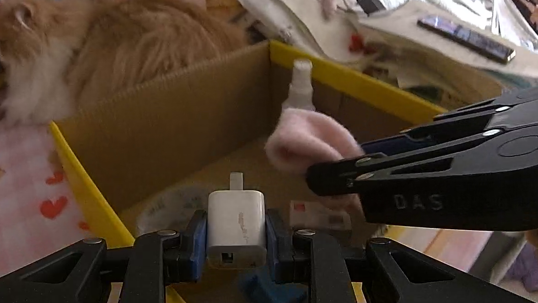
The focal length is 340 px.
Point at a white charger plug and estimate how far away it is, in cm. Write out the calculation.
Position in the image: (236, 212)
Opposite edges: (207, 220), (265, 220)
Size in pixels = 265 - 207 = 58 px
Real size ≈ 2.2 cm
Depth = focal length * real size / size in pixels = 340 * 2.2 / 58 = 12.9 cm
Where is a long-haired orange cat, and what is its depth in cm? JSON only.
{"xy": [66, 53], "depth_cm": 41.9}
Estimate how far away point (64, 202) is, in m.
0.321
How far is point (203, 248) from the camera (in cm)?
11.3
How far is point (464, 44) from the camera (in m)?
0.414
